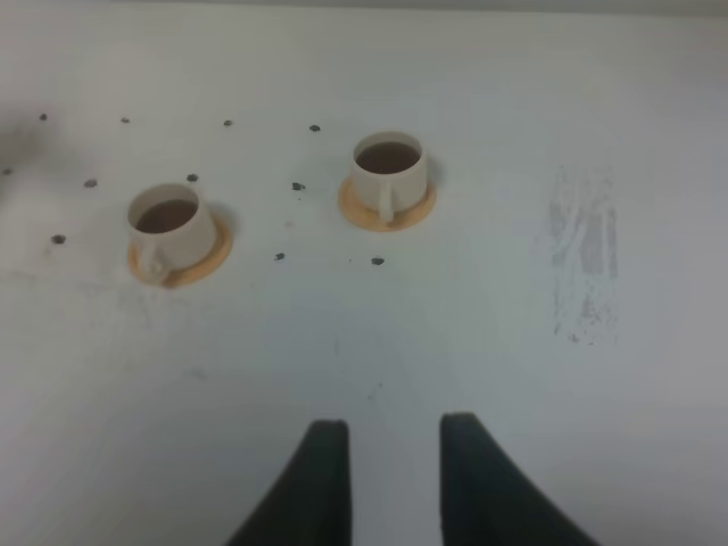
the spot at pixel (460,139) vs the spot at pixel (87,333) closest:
spot at pixel (87,333)
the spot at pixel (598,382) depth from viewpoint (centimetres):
41.5
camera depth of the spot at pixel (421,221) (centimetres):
50.4
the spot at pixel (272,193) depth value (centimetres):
52.2
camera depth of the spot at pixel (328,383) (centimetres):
41.3
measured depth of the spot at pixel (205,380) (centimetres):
41.4
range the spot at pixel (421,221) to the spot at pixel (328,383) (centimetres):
15.4
